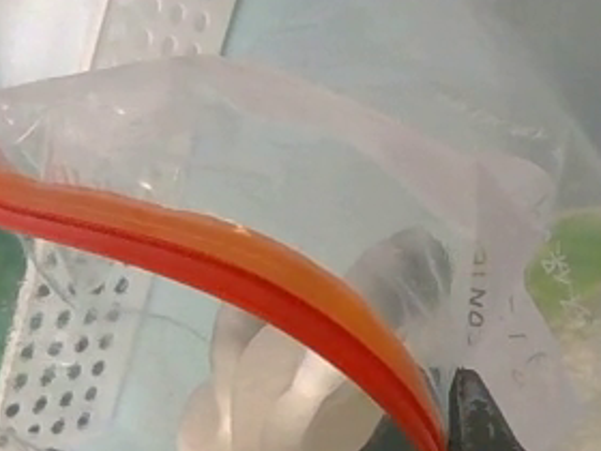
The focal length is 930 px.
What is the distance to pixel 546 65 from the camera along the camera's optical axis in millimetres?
366

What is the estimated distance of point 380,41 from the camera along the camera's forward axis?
0.414 metres

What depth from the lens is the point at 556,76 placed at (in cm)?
36.2

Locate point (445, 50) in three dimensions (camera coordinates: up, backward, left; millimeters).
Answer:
(74, -394, -63)

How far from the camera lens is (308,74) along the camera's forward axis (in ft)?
1.436

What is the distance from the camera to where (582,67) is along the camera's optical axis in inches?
14.03

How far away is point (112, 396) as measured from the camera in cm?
49.6

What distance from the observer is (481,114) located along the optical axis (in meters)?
0.380

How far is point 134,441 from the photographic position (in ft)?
1.615

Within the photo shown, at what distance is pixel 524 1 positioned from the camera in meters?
0.373
